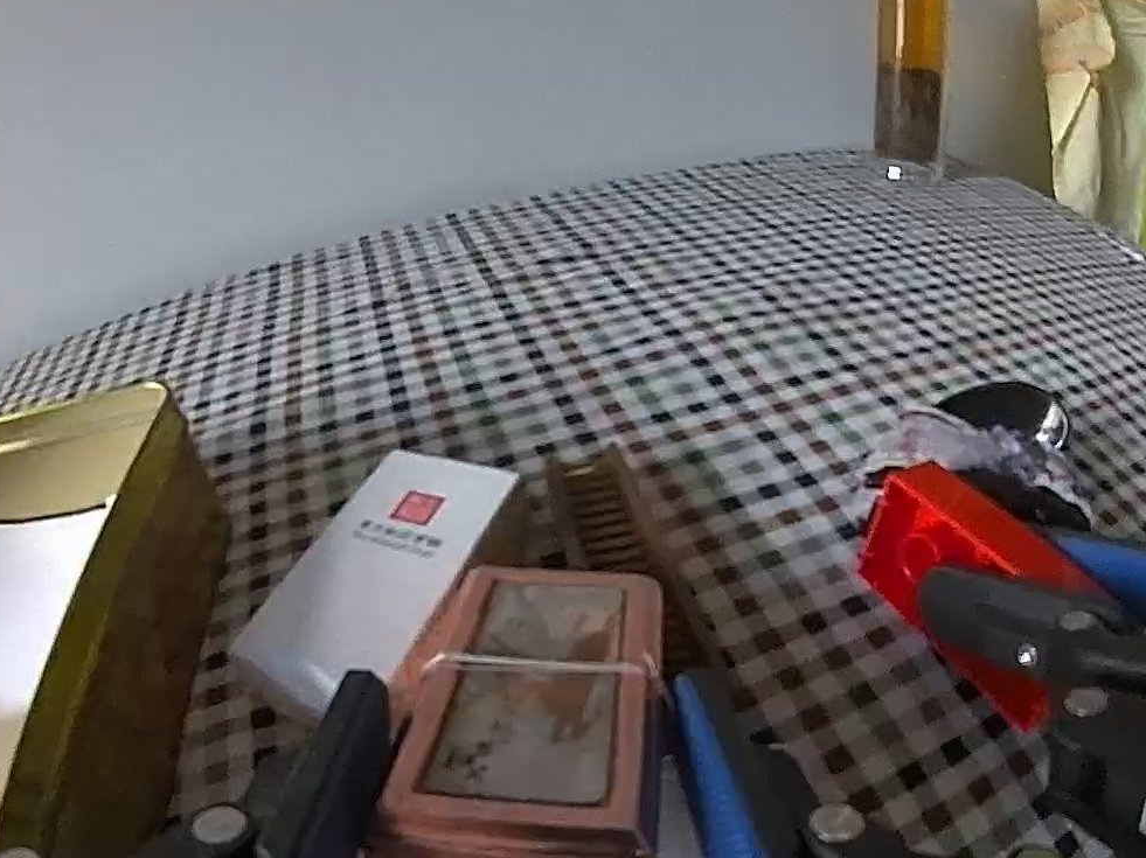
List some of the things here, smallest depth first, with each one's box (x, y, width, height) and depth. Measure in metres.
white cardboard box: [231, 451, 289, 269], 0.158 m
brown wooden comb: [542, 447, 185, 230], 0.184 m

